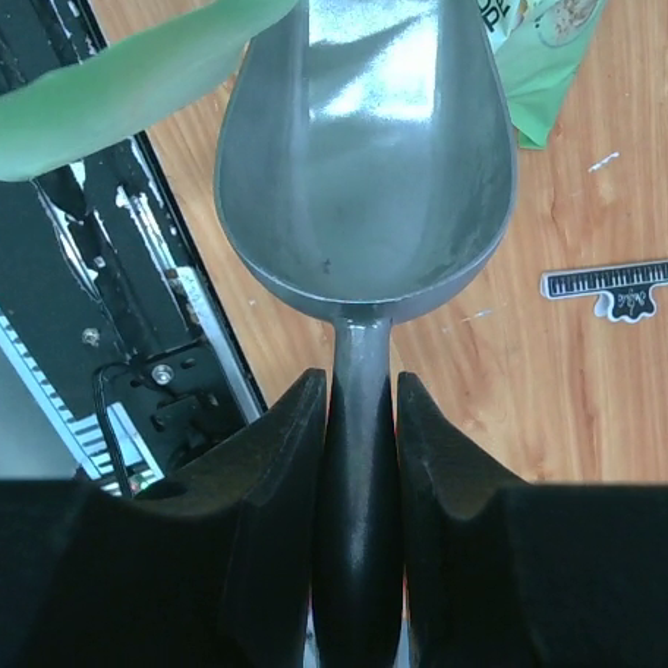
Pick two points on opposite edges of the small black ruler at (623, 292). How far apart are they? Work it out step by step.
Actual size ≈ 4.4 cm
Endpoints: (621, 265), (627, 321)
Apparent size = √((627 - 621)² + (321 - 265)²) = 56 px
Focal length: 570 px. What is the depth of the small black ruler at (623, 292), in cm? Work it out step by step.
Distance = focal length · actual size / apparent size = 570 · 4.4 / 56 = 44.8 cm
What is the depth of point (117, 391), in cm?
38.5
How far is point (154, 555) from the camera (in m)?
0.047
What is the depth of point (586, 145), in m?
0.410
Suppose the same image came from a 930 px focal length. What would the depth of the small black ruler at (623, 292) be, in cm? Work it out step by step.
Distance = focal length · actual size / apparent size = 930 · 4.4 / 56 = 73.1 cm
